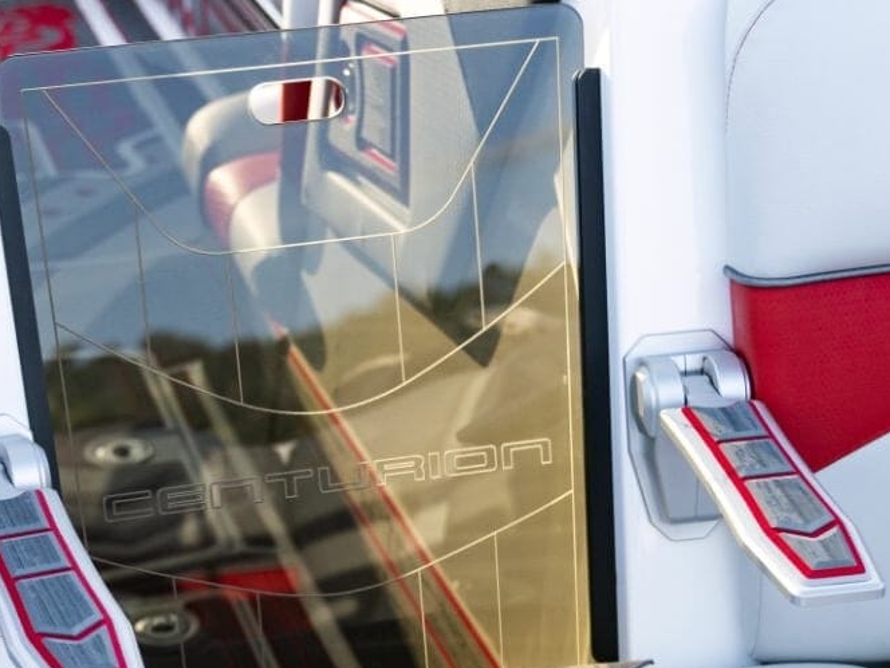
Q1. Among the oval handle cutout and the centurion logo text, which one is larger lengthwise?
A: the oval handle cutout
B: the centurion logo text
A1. B: the centurion logo text

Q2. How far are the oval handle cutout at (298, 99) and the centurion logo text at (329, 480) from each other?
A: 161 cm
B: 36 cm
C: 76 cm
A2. B: 36 cm

